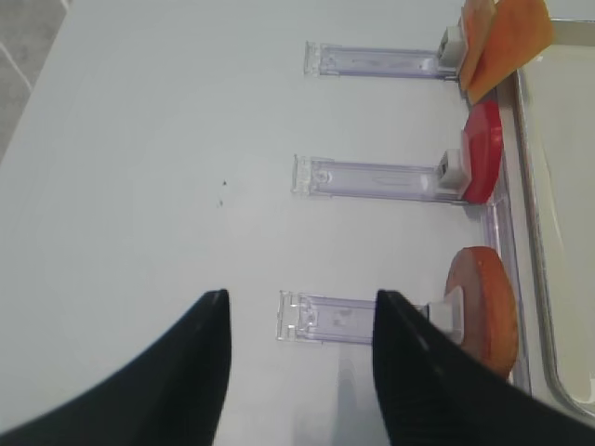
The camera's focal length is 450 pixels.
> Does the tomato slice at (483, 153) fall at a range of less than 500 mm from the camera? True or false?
True
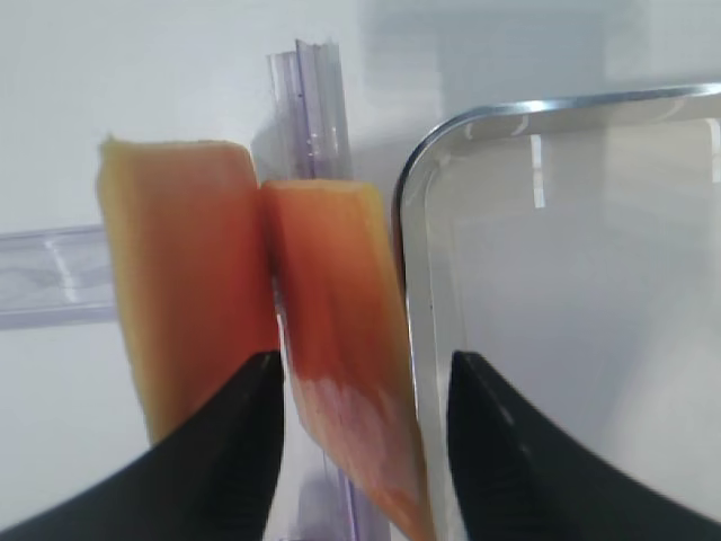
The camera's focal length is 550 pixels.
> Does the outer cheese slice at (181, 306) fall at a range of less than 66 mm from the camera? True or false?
False
